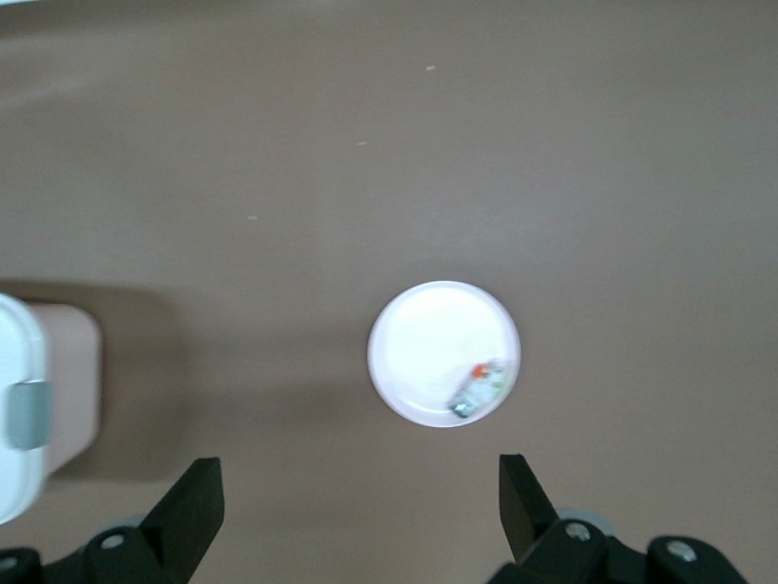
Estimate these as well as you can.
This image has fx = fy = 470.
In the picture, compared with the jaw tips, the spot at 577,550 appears lower.
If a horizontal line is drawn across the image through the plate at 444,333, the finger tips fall below it.
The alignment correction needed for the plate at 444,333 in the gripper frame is 3.2 in to the right and 1.7 in down.
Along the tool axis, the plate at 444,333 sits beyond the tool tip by 17.2 in.
